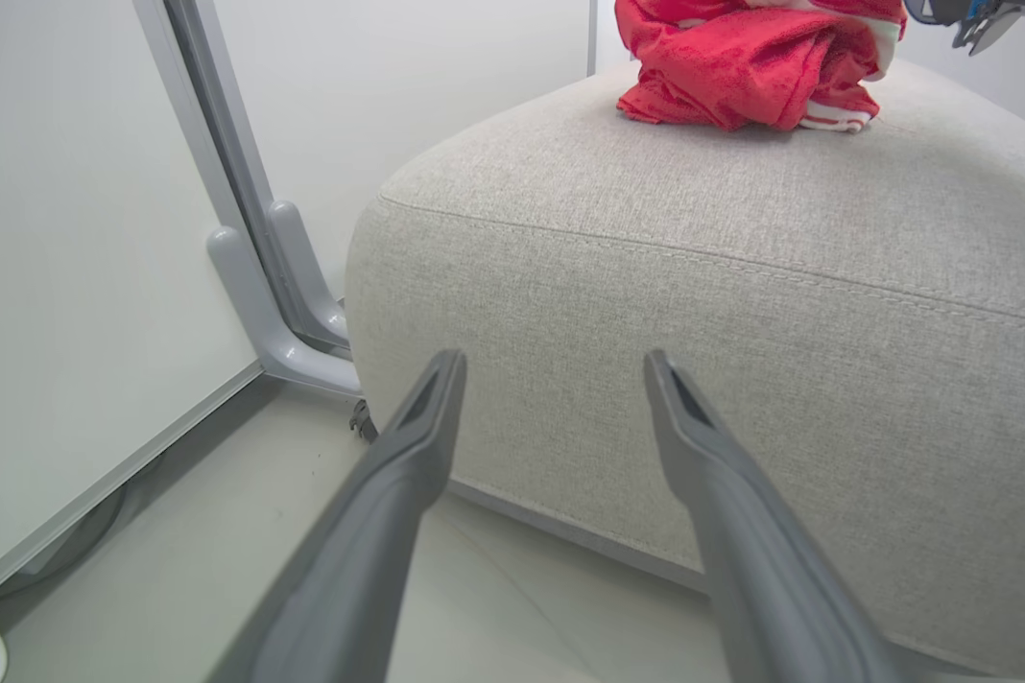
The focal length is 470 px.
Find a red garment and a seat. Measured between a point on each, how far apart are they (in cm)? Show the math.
Red garment: pixel (767, 63), depth ~ 26.9 cm
Seat: pixel (903, 281), depth ~ 20.7 cm
Offset across the image ~ 13.8 cm
Depth offset = 26.9 - 20.7 = 6.2 cm
Distance = sqrt(offset across the image**2 + depth offset**2) = sqrt(13.8**2 + 6.2**2) = 15.1 cm
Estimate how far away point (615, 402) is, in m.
0.264
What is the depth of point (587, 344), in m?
0.256
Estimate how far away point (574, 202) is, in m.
0.266
